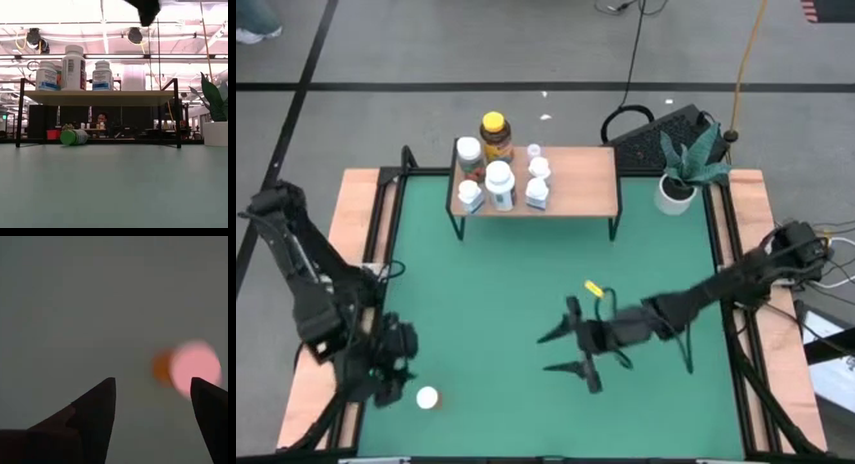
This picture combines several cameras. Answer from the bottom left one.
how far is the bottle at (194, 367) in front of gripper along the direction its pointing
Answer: I'd say 7.6cm.
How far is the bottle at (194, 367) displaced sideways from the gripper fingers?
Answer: Looks like 4.3cm to the right.
